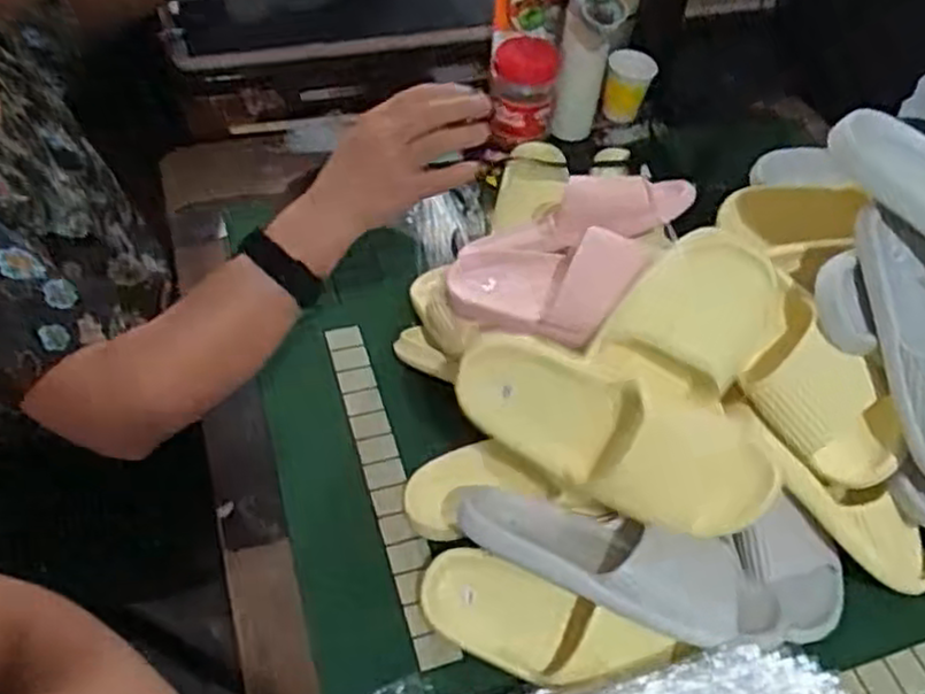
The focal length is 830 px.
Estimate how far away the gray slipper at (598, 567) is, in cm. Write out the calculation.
Edge pixels: (460, 530), (778, 606)
True span across the line of sight ≈ 27.2 cm
Apparent span = √((778 − 460)² + (606 − 530)²) = 327 px
Depth = focal length × true span ÷ apparent span = 830 × 27.2 ÷ 327 = 69.0 cm
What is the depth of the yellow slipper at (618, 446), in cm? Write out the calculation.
Edge pixels: (467, 351), (767, 508)
True span across the line of sight ≈ 28.5 cm
Apparent span = √((767 − 467)² + (508 − 351)²) = 339 px
Depth = focal length × true span ÷ apparent span = 830 × 28.5 ÷ 339 = 69.8 cm
